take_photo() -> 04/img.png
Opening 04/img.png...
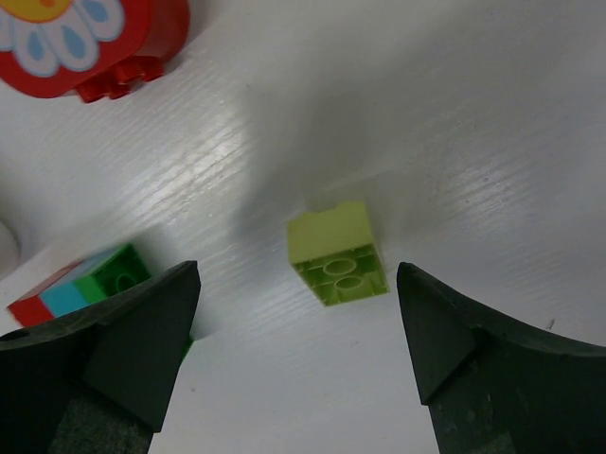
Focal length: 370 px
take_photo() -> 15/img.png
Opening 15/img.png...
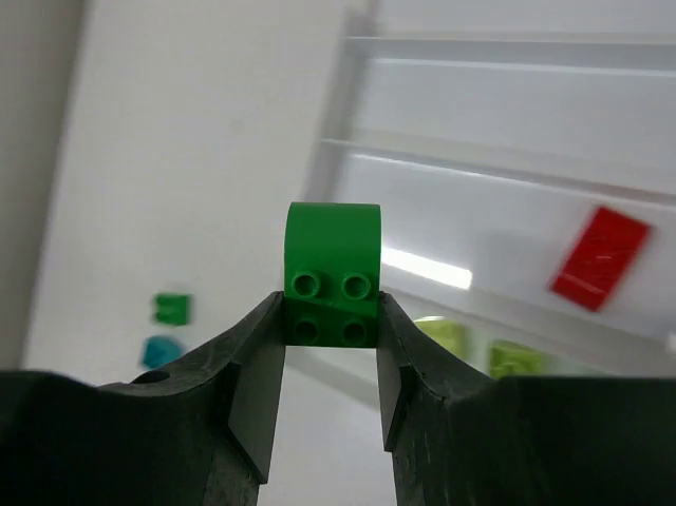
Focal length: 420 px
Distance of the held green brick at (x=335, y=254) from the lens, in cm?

Around 13.3 cm.

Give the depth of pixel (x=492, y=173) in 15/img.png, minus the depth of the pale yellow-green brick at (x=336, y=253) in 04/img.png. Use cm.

15.4 cm.

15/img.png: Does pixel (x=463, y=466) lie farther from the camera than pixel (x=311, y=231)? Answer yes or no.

No.

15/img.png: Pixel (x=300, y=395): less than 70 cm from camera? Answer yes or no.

Yes.

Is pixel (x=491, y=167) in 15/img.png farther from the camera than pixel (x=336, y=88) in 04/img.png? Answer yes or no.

Yes.

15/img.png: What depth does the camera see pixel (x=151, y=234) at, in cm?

Around 45.9 cm.

